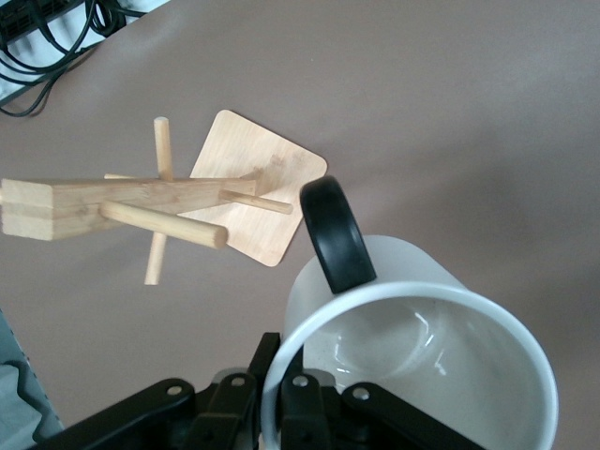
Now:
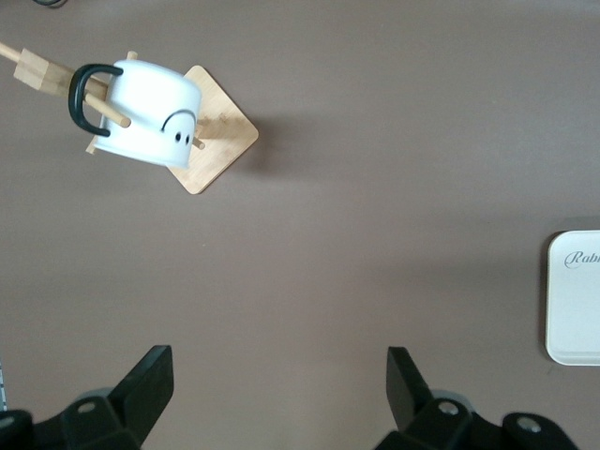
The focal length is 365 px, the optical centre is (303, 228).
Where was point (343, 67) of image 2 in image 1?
[404, 37]
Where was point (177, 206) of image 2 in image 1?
[259, 287]
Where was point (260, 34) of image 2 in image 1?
[282, 41]
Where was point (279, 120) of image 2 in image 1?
[346, 135]
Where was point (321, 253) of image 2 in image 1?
[461, 279]
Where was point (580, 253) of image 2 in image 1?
out of view
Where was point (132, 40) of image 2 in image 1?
[136, 114]
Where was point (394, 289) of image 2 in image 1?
[578, 290]
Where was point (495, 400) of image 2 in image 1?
out of view
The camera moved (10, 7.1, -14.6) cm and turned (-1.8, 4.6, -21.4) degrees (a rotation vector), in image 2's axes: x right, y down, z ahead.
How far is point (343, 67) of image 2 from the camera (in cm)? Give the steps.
In image 1: (404, 37)
Lens distortion: small
With the camera's turn undone = (404, 37) rotated by (1.8, -4.6, 21.4) degrees = (439, 72)
Shift in x = 439 - 343 = 96 px
Pixels from centre = 439 - 303 = 136 px
Depth = (focal length · move right - pixels from centre · move ahead) / shift = (365 · 10 - 136 · (-14.6)) / 96 = (3650 - (-1985.6)) / 96 = 5635.6 / 96 = 58.7 cm
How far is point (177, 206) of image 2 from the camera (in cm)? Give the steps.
In image 1: (259, 287)
Lens distortion: small
With the camera's turn undone = (259, 287) rotated by (1.8, -4.6, 21.4) degrees = (213, 251)
Shift in y = 251 - 206 = 45 px
Pixels from centre = 251 - 228 = 23 px
Depth = (focal length · move down - pixels from centre · move ahead) / shift = (365 · 7.1 - 23 · (-14.6)) / 45 = (2591.5 - (-335.8)) / 45 = 2927.3 / 45 = 65.1 cm
